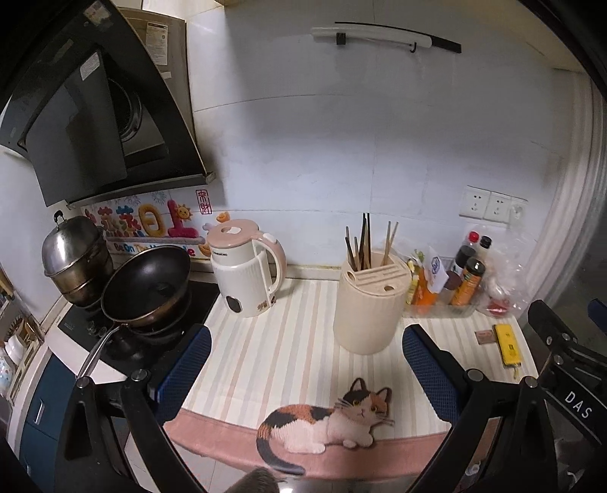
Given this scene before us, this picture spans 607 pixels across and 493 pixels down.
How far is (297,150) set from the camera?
475mm

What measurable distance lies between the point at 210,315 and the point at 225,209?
0.957ft

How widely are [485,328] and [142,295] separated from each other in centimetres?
98.1

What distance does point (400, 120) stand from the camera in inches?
15.65

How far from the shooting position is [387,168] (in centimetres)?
47.4

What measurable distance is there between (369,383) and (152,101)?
0.718 metres

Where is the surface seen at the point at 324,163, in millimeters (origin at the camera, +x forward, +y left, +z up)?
(488, -43, 215)

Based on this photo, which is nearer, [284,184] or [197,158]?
[197,158]

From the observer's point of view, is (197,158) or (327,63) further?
(197,158)

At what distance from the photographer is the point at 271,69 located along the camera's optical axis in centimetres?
35.7

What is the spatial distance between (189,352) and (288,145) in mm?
482

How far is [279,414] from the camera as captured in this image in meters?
0.376

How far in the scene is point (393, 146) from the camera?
17.30 inches

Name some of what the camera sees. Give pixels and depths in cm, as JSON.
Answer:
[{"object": "striped mat", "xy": [281, 341], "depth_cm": 52.1}, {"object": "cream ribbed utensil holder", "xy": [370, 303], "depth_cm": 38.3}, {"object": "black pan", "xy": [146, 284], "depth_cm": 56.9}]

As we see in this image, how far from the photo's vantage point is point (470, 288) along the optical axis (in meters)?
0.466

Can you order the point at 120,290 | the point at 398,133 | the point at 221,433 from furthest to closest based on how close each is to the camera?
the point at 120,290 → the point at 398,133 → the point at 221,433

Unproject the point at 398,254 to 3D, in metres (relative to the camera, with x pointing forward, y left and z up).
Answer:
(0.565, -0.242, 0.011)

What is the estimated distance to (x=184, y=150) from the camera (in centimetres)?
40.2
